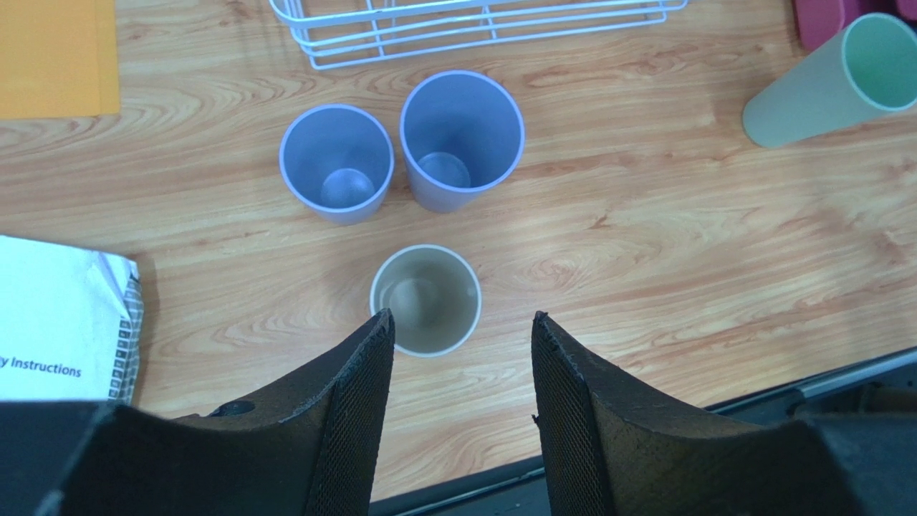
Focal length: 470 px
Of the beige cup seen at (425, 301) and the sage green cup seen at (829, 86), the object with the larger distance to the gripper's fingertips is the sage green cup.
The vertical direction in the picture that takes the printed leaflet to the sage green cup seen at (829, 86) is up.
To come in line with the gripper, the printed leaflet has to travel across the image to the right.
